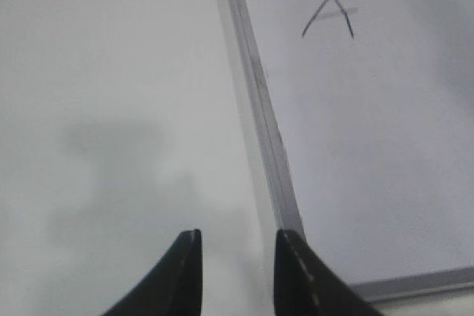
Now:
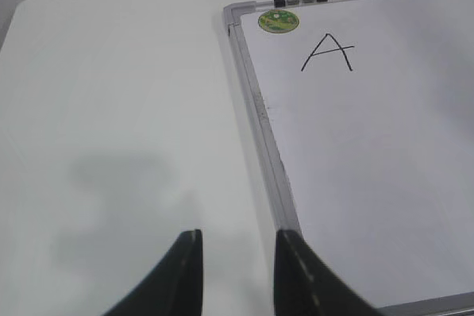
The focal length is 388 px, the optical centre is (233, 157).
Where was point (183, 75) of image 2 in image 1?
[179, 39]
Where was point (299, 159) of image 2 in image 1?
[297, 132]
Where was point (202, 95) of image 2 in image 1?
[199, 61]
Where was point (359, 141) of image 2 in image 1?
[358, 115]
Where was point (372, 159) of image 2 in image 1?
[371, 133]
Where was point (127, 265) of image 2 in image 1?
[124, 239]
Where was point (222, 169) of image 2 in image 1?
[219, 141]
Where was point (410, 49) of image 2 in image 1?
[415, 16]
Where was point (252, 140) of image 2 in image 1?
[249, 111]
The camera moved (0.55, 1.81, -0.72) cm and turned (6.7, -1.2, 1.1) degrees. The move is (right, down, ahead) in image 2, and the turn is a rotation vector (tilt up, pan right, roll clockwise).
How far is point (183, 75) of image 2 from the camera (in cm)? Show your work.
Same point in image 1: (179, 39)
Lens distortion: small
With the camera's turn undone = (179, 39) rotated by (-6.7, 1.2, -1.1) degrees = (187, 88)
Parallax in y = 88 - 75 = 13 px
Pixels from centre = 88 - 157 = -69 px
Depth = (focal length * move down - pixels from centre * move ahead) / parallax = (388 * 1.81 - (-69) * (-0.72)) / 13 = (702.28 - 49.68) / 13 = 652.6 / 13 = 50.2 cm
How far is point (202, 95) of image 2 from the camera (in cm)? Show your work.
Same point in image 1: (199, 61)
Lens distortion: small
With the camera's turn undone = (199, 61) rotated by (-6.7, 1.2, -1.1) degrees = (206, 109)
Parallax in y = 109 - 95 = 14 px
Pixels from centre = 109 - 157 = -48 px
Depth = (focal length * move down - pixels from centre * move ahead) / parallax = (388 * 1.81 - (-48) * (-0.72)) / 14 = (702.28 - 34.56) / 14 = 667.72 / 14 = 47.7 cm
